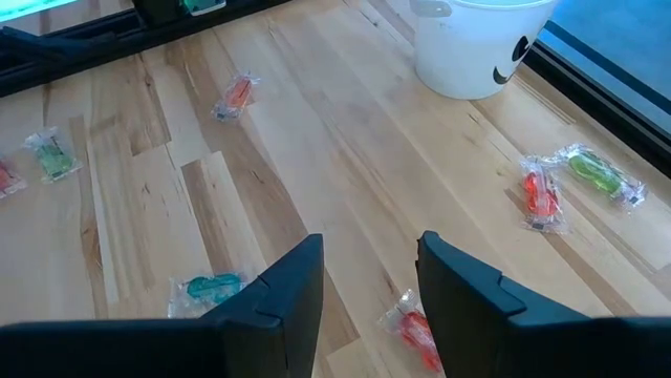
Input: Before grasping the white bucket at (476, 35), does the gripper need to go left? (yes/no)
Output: No
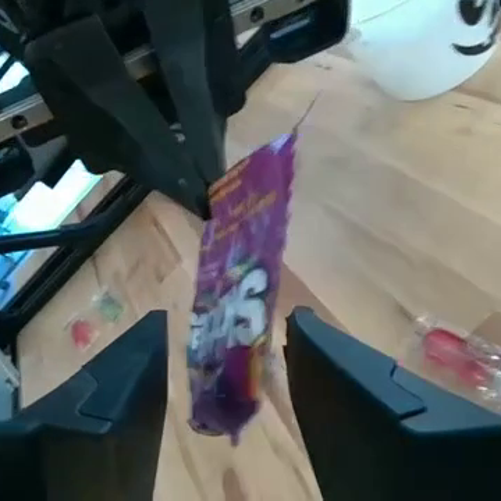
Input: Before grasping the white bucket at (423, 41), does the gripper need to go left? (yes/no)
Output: No
